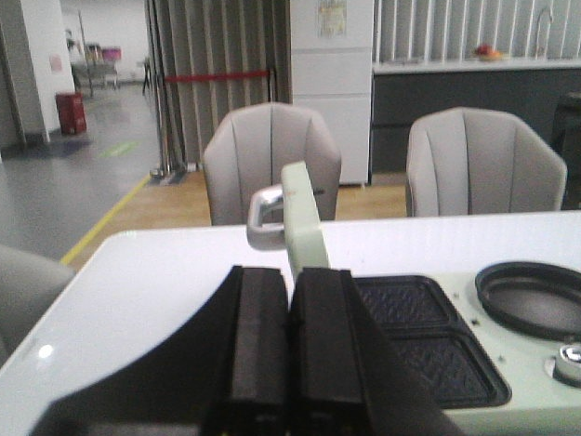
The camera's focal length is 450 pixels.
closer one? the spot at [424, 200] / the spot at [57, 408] The spot at [57, 408]
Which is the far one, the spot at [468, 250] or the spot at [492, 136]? The spot at [492, 136]
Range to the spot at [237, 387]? 7.5 centimeters
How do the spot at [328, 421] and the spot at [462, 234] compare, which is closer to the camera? The spot at [328, 421]
